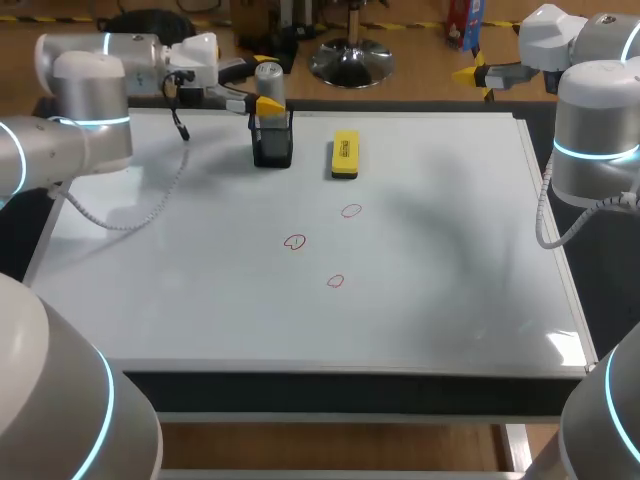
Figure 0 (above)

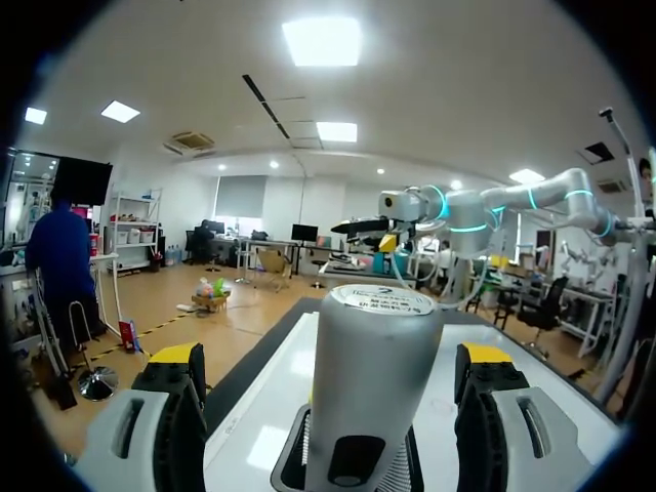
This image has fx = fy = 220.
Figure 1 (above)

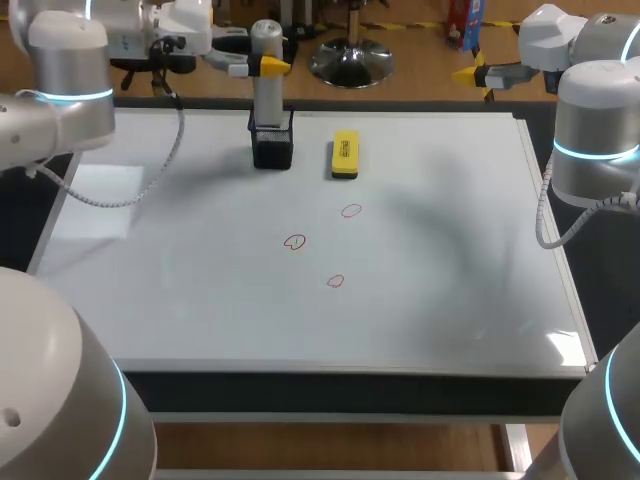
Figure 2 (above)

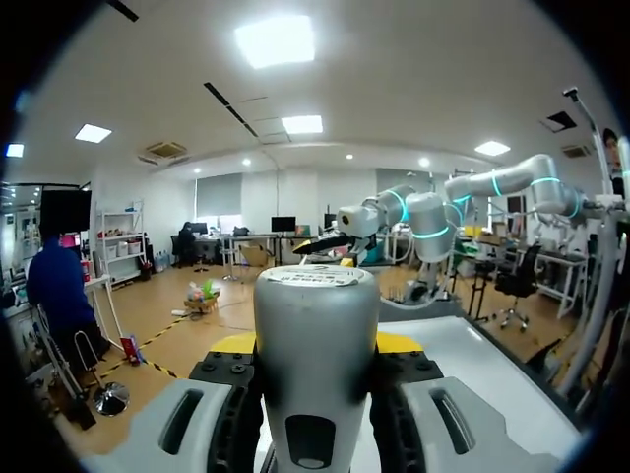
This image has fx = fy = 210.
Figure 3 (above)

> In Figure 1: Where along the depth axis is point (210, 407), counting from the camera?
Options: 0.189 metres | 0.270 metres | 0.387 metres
0.189 metres
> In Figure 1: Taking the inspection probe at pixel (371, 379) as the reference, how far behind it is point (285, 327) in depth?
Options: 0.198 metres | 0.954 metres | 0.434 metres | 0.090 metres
0.434 metres
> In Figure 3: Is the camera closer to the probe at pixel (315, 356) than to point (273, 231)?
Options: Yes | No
Yes
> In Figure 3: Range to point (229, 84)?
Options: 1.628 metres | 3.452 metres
1.628 metres
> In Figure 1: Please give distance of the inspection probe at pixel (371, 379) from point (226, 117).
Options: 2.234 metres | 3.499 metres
3.499 metres
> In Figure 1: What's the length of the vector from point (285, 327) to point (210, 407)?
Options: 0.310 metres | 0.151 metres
0.310 metres
